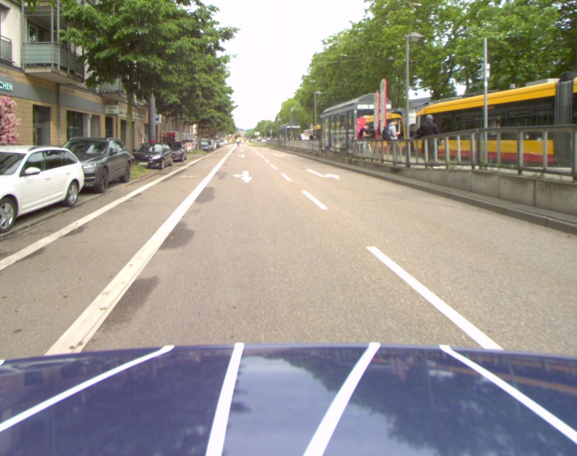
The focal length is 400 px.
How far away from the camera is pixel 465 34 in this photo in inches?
1344

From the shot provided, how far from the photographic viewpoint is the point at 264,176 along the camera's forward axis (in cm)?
1730

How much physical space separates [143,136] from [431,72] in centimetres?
2603

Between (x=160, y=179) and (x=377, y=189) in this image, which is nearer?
(x=377, y=189)

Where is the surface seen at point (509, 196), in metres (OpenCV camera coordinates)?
(4.25, -0.68, 8.47)

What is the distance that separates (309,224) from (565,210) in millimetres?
4120

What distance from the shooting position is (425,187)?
11583mm

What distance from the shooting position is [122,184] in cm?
1390

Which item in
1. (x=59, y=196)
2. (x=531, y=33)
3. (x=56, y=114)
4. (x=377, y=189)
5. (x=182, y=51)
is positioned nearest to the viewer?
(x=59, y=196)

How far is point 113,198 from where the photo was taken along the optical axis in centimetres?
1144

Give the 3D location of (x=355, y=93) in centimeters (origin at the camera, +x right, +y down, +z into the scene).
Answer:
(1046, -2126, 6261)

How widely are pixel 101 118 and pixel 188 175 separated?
9.65 metres

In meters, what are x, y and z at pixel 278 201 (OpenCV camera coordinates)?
(-0.31, -0.72, 10.65)

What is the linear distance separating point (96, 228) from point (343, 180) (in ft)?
31.0

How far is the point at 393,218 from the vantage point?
835 cm

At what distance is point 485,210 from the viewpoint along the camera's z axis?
854 cm

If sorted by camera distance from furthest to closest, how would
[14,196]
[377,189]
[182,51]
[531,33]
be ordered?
[531,33] → [182,51] → [377,189] → [14,196]

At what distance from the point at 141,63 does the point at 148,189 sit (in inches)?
198

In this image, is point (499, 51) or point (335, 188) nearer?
point (335, 188)

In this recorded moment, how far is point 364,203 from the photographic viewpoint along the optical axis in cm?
1012

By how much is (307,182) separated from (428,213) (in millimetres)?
6480

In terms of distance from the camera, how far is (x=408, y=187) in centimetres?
1198
